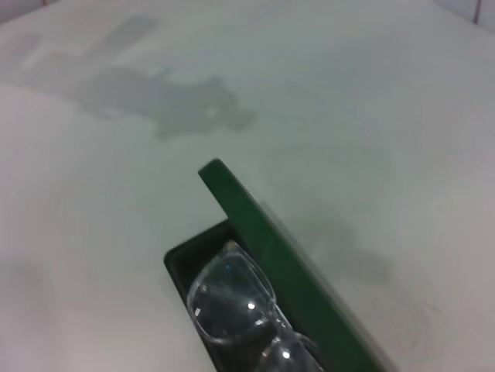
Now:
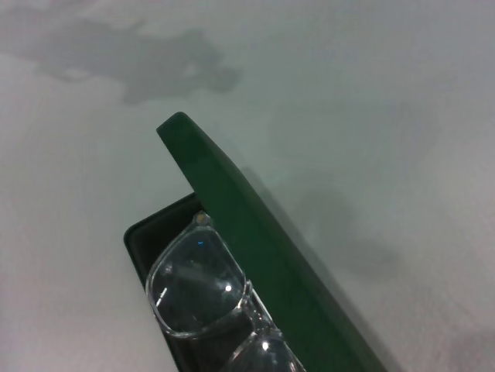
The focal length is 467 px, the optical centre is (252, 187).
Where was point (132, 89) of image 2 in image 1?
[162, 126]
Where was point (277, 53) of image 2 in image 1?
[282, 99]
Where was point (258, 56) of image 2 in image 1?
[267, 101]
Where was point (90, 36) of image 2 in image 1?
[125, 81]
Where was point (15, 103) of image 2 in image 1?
[62, 135]
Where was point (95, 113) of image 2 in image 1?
[132, 145]
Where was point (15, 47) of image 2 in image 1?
[59, 88]
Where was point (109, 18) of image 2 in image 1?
[140, 65]
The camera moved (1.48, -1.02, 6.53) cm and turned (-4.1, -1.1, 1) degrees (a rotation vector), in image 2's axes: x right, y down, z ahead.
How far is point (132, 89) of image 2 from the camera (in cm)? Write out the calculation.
Match in image 1: (162, 126)
Lens distortion: small
Without the rotation = (162, 126) rotated by (4.1, 1.1, -1) degrees = (169, 93)
Shift in x = 169 - 132 = 37 px
Pixels from centre = 169 - 252 = -83 px
Depth = (focal length · move right - pixels from centre · move ahead) / shift = (467 · 1.48 - (-83) · 6.53) / 37 = (691.16 - (-541.99)) / 37 = 1233.15 / 37 = 33.3 cm
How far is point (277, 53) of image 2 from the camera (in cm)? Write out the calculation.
Match in image 1: (282, 99)
Lens distortion: small
Without the rotation = (282, 99) rotated by (4.1, 1.1, -1) degrees = (290, 63)
Shift in x = 290 - 277 = 13 px
Pixels from centre = 290 - 252 = 38 px
Depth = (focal length · move right - pixels from centre · move ahead) / shift = (467 · 1.48 - 38 · 6.53) / 13 = (691.16 - 248.14) / 13 = 443.02 / 13 = 34.1 cm
